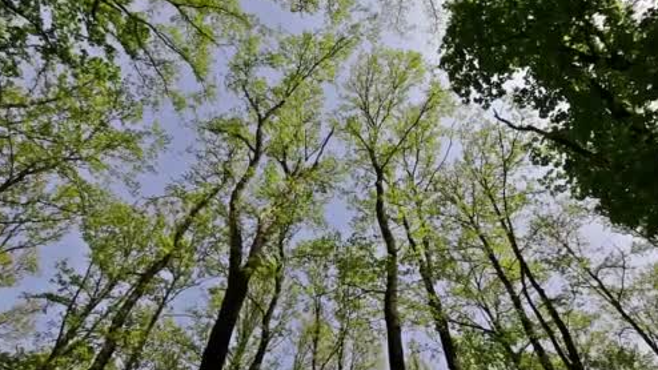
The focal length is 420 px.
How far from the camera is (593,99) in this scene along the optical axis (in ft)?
19.2

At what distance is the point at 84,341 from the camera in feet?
37.5

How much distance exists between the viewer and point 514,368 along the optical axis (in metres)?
10.7

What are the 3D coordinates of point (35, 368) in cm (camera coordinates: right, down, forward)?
(-700, 438, 1073)

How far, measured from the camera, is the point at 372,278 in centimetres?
1036

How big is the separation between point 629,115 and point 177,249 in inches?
387

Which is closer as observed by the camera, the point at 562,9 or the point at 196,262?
the point at 562,9

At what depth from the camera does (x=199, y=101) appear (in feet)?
37.0

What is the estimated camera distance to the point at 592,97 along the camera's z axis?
19.2 ft

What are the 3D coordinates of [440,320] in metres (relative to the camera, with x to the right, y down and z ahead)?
(2.90, 3.50, 10.88)

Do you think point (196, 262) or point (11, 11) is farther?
point (196, 262)

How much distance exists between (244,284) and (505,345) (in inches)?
255

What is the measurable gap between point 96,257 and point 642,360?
19238 mm

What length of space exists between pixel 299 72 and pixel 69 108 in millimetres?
6261

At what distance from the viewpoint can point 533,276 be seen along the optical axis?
11495 millimetres

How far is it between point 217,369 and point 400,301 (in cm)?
579

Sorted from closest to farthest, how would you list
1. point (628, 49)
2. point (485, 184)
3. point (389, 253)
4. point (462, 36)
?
point (628, 49)
point (462, 36)
point (389, 253)
point (485, 184)

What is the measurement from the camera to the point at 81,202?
38.9 ft

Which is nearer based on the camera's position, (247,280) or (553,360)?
(247,280)

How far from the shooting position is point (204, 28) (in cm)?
978

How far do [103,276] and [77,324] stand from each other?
4.14 m

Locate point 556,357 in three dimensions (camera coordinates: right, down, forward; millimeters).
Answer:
(7534, 5709, 13678)

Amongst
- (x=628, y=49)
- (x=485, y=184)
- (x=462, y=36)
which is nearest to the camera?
(x=628, y=49)
